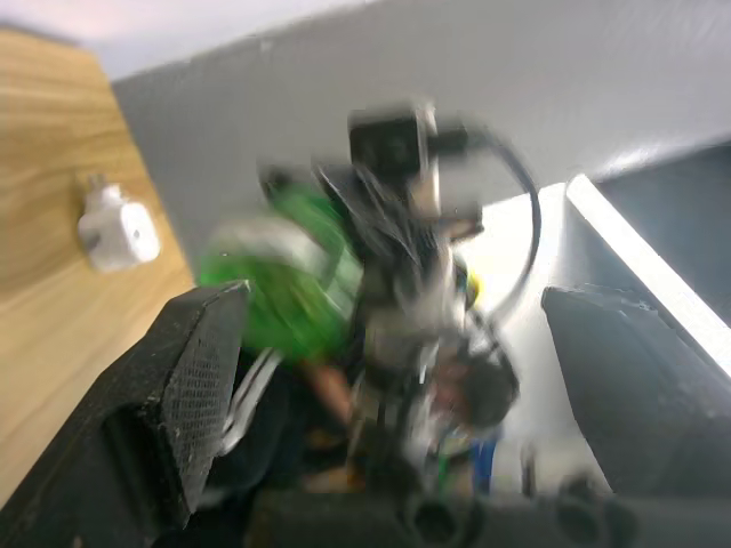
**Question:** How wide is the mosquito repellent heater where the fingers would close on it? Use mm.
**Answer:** 60

